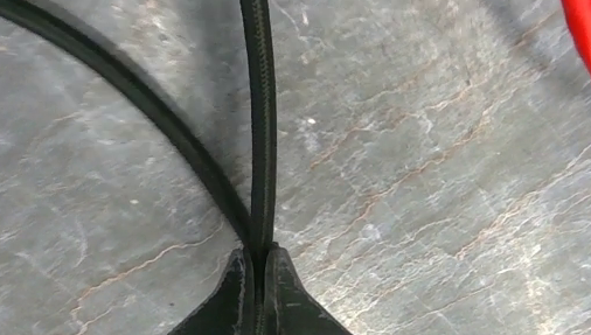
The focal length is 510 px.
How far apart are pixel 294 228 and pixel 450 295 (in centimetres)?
6.1

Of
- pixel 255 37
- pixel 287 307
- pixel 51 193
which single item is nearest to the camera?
pixel 287 307

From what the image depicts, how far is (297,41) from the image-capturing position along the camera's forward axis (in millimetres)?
132

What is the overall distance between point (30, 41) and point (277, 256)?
84 millimetres

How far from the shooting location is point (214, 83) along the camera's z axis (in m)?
0.136

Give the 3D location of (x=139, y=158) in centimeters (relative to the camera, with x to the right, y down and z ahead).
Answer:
(-4.5, -0.3, 14.4)

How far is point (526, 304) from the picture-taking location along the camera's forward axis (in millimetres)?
178

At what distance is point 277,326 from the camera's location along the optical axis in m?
0.087

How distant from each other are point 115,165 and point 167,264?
0.038 metres

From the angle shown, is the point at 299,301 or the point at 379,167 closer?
the point at 299,301

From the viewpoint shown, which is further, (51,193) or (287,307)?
(51,193)

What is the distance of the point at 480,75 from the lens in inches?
5.49

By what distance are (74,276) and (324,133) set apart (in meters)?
0.094

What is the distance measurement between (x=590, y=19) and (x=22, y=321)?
0.623 ft

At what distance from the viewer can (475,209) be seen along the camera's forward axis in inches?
6.24

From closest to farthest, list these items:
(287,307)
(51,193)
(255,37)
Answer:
(287,307), (255,37), (51,193)

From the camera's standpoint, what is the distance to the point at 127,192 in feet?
0.488

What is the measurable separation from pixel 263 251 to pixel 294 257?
28mm

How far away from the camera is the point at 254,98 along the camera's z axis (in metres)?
0.133

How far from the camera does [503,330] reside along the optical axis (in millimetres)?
183

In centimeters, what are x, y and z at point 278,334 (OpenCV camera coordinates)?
(-0.3, 2.8, 8.3)

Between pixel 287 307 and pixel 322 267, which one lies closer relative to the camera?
pixel 287 307

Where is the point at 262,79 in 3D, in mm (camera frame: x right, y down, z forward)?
(-9, -22, 130)
